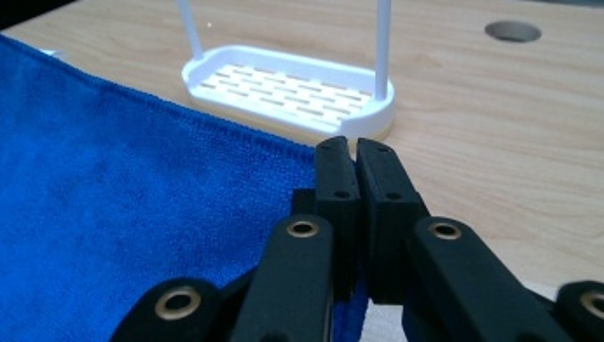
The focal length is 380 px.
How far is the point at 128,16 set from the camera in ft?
1.54

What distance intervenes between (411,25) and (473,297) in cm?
37.0

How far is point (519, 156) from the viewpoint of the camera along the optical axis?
224 mm

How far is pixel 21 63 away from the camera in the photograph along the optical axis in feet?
0.69

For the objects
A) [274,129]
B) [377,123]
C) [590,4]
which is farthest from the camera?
[590,4]

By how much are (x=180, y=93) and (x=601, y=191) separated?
0.984 feet

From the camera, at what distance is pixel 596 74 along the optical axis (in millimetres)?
278

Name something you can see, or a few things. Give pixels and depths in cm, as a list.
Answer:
- white tray [287, 91]: 27.9 cm

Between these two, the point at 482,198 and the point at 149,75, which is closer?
the point at 482,198

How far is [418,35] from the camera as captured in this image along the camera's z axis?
35.4 cm

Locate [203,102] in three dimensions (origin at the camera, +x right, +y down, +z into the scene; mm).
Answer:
(-72, -51, 282)

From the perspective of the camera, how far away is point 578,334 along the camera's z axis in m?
0.05

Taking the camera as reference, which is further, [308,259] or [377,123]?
[377,123]

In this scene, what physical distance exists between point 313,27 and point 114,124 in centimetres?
26.6

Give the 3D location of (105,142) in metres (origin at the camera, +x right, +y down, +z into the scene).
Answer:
(-0.093, -0.014, 0.185)

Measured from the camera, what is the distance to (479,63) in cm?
30.6

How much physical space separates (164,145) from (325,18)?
29.9 cm

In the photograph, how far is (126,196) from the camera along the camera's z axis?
17.6 cm
